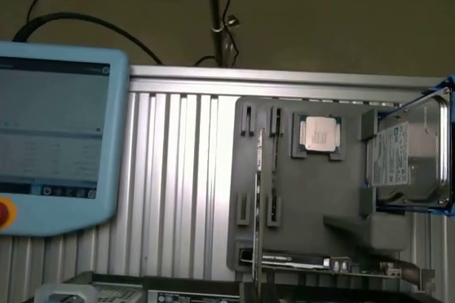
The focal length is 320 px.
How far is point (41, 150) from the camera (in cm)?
37.4
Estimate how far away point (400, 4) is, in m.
1.345
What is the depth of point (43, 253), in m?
0.394
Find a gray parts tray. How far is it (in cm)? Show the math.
Pixel: (315, 183)
Endpoints: (231, 183), (358, 190)
Span in the image = √((358 − 231)² + (190 − 183)²) = 127 px
Physical span ≈ 15.8 cm
Distance from the camera = focal length × physical span ÷ span in the image = 320 × 15.8 ÷ 127 = 39.8 cm
